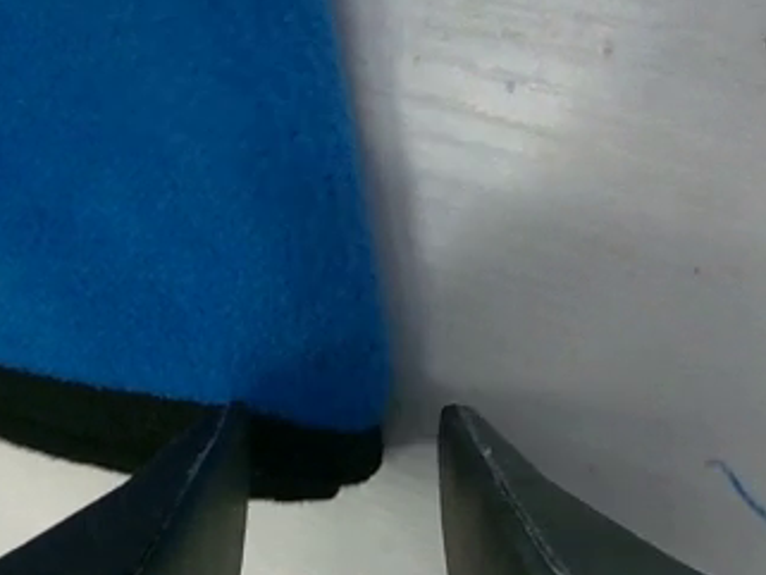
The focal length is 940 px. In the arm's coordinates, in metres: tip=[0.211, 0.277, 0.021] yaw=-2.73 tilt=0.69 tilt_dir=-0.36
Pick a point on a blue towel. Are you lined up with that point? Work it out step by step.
Blue towel: at (46, 39)
Where the gripper would land if lowered vertically: (376, 398)
Error right in the image: about -0.061 m
Error up in the image: about 0.055 m
Image right, in the arm's axes = (cos(yaw), sin(yaw)) = (cos(-2.73), sin(-2.73)) = (-0.916, -0.400)
Image up, in the arm's axes = (-sin(yaw), cos(yaw)) = (0.400, -0.916)
Move = error right * image right + error up * image up = -0.061 * (-0.916, -0.400) + 0.055 * (0.400, -0.916) = (0.078, -0.026) m
Target = tip + move = (0.211, 0.277) + (0.078, -0.026) = (0.289, 0.251) m
Distance to move = sqrt(0.078^2 + (-0.026)^2) = 0.082 m
Lined up (within 0.02 m)? 0.082 >= 0.02, so no
